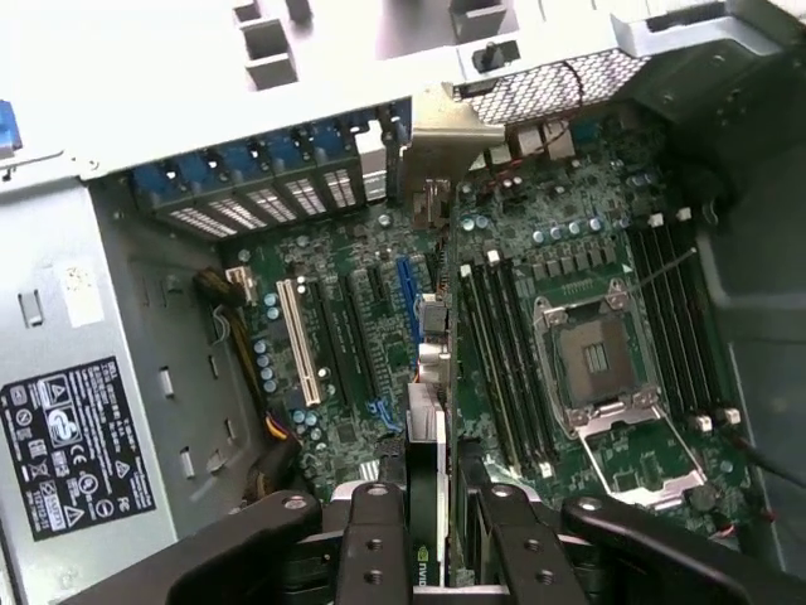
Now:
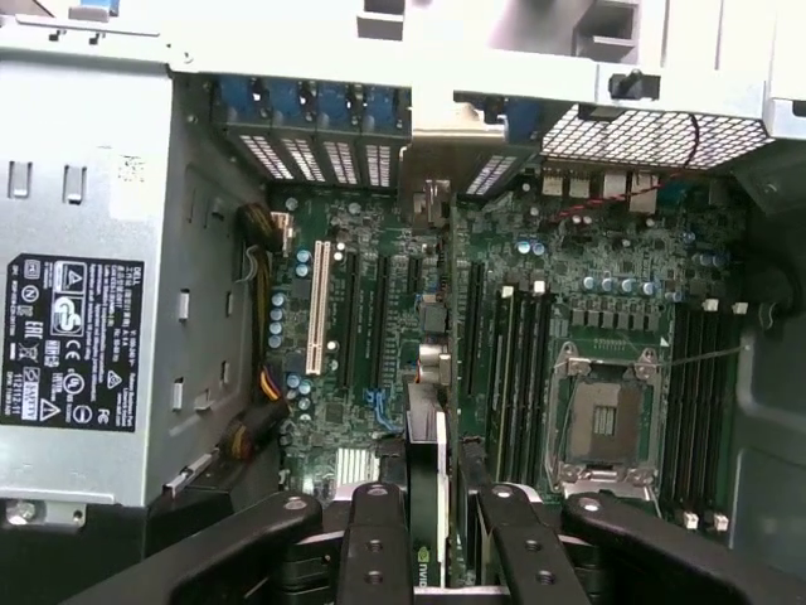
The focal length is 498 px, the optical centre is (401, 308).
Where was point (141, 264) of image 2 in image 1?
[113, 358]
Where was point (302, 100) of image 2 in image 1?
[213, 164]
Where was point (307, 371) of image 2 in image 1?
[308, 403]
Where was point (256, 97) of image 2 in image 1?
[171, 175]
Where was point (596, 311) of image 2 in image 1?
[554, 261]
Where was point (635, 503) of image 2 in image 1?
[648, 425]
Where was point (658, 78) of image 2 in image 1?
[513, 42]
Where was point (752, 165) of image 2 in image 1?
[646, 82]
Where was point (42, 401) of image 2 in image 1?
[65, 508]
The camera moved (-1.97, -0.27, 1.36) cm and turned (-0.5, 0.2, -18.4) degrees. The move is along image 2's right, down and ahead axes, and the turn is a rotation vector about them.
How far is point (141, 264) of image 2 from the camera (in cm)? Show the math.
Match in image 1: (113, 358)
Lens distortion: small
With the camera's turn undone = (113, 358) rotated by (0.5, -0.2, 18.4) degrees = (110, 260)
Shift in x = 110 - 141 = -31 px
Pixels from centre = 110 - 401 = -291 px
Depth = (focal length * move right - pixels from centre * move ahead) / shift = (498 * (-1.97) - (-291) * 1.36) / (-31) = (-981.06 - (-395.76)) / (-31) = -585.3 / (-31) = 18.9 cm
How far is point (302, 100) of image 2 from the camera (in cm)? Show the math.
Match in image 1: (213, 164)
Lens distortion: small
With the camera's turn undone = (213, 164) rotated by (0.5, -0.2, 18.4) degrees = (266, 107)
Shift in x = 266 - 302 = -36 px
Pixels from centre = 266 - 401 = -135 px
Depth = (focal length * move right - pixels from centre * move ahead) / shift = (498 * (-1.97) - (-135) * 1.36) / (-36) = (-981.06 - (-183.6)) / (-36) = -797.46 / (-36) = 22.2 cm
